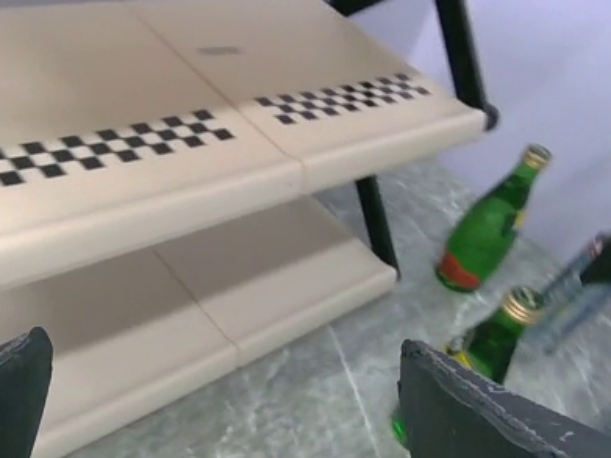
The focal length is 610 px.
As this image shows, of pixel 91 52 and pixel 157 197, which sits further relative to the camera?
pixel 91 52

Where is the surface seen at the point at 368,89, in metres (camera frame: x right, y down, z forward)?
(0.052, -0.119, 0.544)

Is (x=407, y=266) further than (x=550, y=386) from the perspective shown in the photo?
Yes

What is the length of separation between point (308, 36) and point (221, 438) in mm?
372

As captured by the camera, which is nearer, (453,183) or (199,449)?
(199,449)

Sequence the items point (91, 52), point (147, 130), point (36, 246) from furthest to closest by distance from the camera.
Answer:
point (91, 52) → point (147, 130) → point (36, 246)

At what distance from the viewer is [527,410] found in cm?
10.0

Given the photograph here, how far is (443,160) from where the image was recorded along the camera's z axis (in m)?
0.99

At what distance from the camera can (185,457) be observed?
474 millimetres

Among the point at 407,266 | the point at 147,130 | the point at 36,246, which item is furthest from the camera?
the point at 407,266

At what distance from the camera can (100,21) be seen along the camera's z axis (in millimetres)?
483

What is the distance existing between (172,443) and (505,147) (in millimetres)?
663

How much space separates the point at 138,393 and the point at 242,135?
8.80 inches

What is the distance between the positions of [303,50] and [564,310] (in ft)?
1.13

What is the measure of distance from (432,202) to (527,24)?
10.42 inches

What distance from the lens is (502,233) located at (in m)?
0.69

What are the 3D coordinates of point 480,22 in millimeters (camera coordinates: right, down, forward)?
(245, -290, 916)

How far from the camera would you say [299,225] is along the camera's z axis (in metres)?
0.71

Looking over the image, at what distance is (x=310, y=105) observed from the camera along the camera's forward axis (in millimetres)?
489

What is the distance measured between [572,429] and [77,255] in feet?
0.89

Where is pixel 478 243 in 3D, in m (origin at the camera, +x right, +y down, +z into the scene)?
(0.191, 0.017, 0.702)

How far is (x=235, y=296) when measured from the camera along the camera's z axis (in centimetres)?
59.2

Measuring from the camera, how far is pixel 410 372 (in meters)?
0.14
